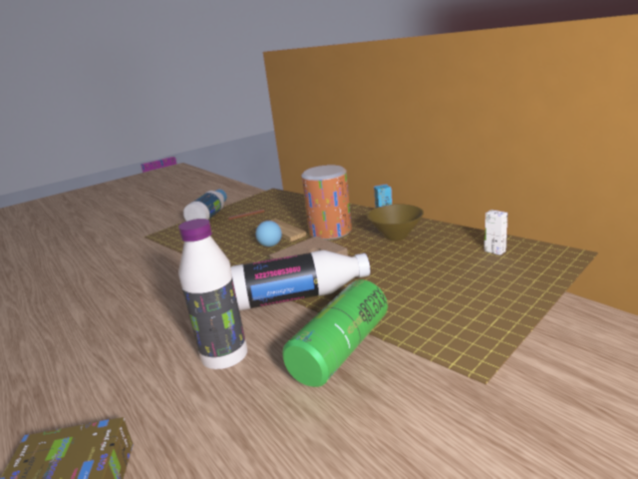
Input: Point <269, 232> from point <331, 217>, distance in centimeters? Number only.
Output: 10
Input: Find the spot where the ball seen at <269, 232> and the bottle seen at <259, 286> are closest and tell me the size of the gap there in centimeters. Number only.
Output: 14
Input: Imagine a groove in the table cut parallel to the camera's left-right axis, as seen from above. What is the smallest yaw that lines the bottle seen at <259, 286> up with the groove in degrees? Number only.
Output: 10
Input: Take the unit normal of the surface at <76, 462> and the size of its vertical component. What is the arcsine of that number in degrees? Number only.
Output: 90
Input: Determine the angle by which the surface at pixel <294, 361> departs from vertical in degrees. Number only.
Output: 0
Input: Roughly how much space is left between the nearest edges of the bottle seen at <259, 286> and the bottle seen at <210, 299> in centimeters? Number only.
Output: 4
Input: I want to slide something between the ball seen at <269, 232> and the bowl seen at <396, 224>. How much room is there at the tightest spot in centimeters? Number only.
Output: 14
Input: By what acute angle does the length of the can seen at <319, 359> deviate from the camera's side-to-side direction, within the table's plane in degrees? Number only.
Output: 57
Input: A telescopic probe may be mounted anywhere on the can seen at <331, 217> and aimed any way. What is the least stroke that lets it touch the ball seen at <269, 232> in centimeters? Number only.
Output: 5
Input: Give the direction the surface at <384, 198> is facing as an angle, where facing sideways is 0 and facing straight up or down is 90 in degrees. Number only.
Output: 1
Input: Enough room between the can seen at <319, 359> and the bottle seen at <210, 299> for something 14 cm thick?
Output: no
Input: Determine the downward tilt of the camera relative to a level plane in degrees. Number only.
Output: 23
